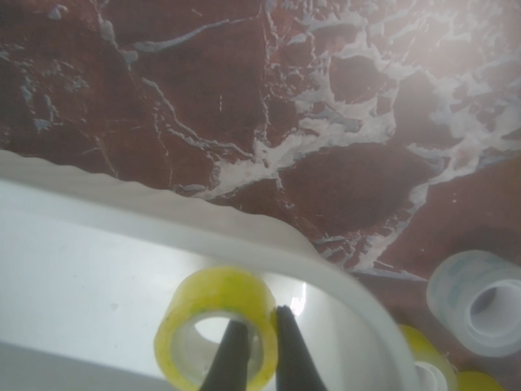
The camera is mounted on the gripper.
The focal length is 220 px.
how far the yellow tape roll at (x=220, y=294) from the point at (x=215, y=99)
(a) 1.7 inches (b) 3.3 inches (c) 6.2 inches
(b)
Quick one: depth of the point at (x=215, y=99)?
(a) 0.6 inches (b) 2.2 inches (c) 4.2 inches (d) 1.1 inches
(c)
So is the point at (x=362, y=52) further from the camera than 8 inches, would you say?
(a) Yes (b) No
(b)
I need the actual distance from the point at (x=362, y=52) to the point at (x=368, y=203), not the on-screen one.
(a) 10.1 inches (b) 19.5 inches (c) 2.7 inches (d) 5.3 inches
(c)
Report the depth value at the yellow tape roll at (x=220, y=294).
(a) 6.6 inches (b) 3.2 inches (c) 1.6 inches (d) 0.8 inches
(b)
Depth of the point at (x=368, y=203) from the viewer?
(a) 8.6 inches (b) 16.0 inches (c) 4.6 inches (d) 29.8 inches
(c)
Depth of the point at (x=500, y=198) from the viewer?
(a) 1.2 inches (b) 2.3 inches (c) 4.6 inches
(c)
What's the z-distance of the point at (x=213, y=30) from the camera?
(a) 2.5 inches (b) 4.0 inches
(b)
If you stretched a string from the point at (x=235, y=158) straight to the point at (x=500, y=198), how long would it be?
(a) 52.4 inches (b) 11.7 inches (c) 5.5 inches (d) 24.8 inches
(c)
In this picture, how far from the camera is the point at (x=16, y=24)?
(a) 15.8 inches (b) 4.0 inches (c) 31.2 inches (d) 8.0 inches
(b)
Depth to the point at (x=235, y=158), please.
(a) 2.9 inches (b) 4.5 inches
(b)
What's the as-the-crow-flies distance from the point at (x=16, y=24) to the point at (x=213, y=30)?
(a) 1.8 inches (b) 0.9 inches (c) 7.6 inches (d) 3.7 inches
(d)
